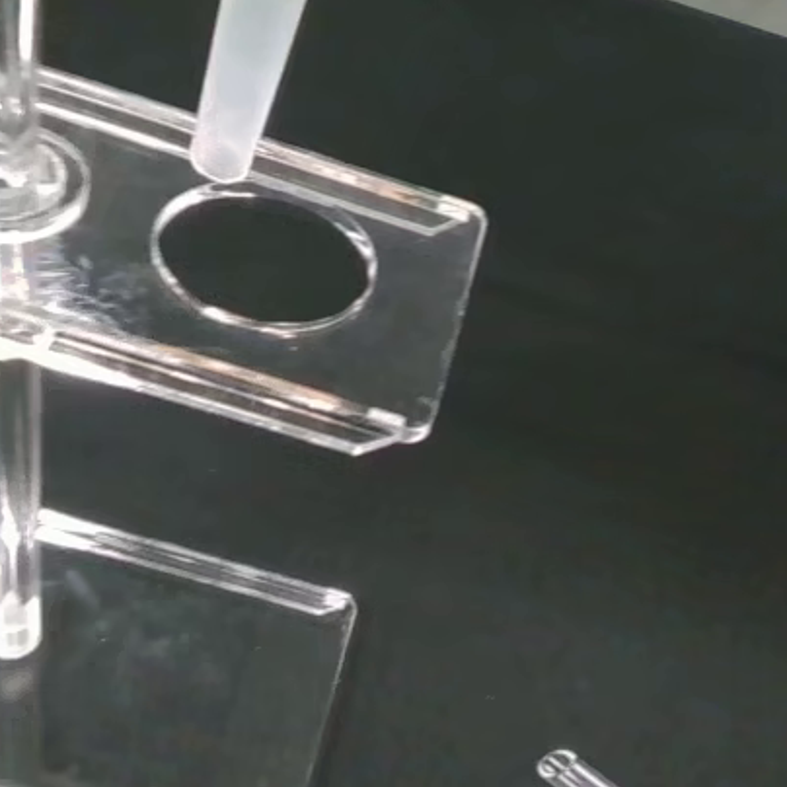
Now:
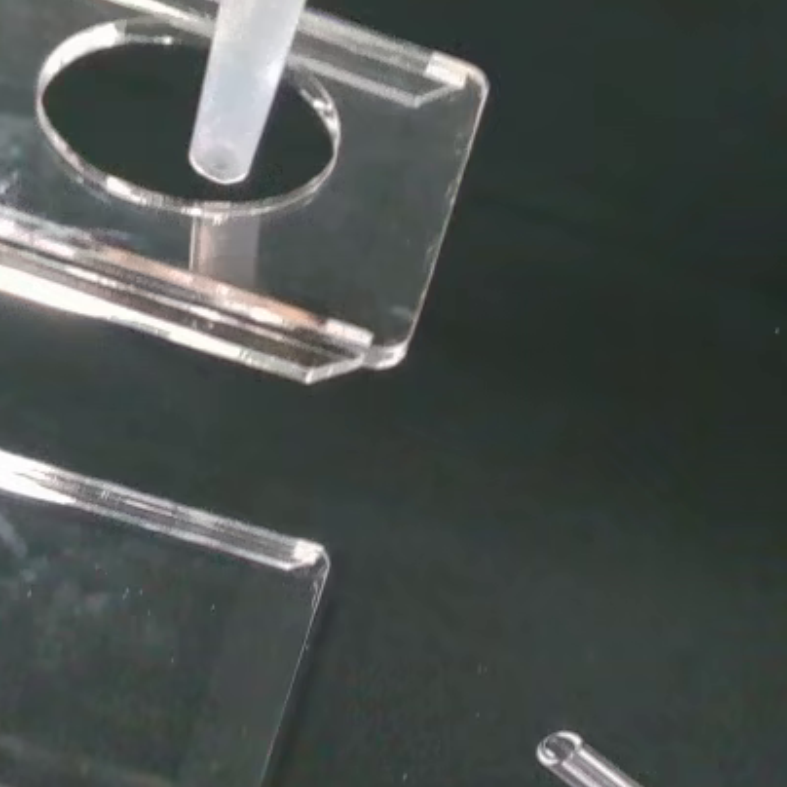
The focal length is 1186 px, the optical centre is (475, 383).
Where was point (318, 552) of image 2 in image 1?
[346, 599]
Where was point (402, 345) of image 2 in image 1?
[426, 425]
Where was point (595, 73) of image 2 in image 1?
[579, 169]
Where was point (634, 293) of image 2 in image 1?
[617, 366]
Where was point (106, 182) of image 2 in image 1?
[206, 309]
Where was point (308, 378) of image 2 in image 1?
[355, 452]
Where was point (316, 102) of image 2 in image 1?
[350, 233]
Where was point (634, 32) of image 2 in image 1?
[613, 130]
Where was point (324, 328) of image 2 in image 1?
[367, 414]
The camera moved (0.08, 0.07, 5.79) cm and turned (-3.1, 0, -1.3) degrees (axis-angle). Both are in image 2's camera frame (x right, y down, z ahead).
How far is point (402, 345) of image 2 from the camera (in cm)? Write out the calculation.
Match in image 1: (426, 425)
Lens distortion: small
Without the rotation = (426, 425) rotated by (3.1, 0, 1.3) degrees = (426, 360)
Parallax in x = 426 − 402 = 24 px
Pixels from centre = 426 − 475 = -49 px
Depth = (focal length × move right − pixels from centre × move ahead) ÷ parallax = (1186 × 0.08 − (-49) × 5.79) ÷ 24 = (94.88 − (-283.71)) ÷ 24 = 378.59 ÷ 24 = 15.8 cm
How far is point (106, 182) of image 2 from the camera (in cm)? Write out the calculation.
Match in image 1: (206, 309)
Lens distortion: small
Without the rotation = (206, 309) rotated by (3.1, 0, 1.3) degrees = (207, 238)
Parallax in x = 207 − 106 = 101 px
Pixels from centre = 207 − 475 = -268 px
Depth = (focal length × move right − pixels from centre × move ahead) ÷ parallax = (1186 × 0.08 − (-268) × 5.79) ÷ 101 = (94.88 − (-1551.72)) ÷ 101 = 1646.6 ÷ 101 = 16.3 cm
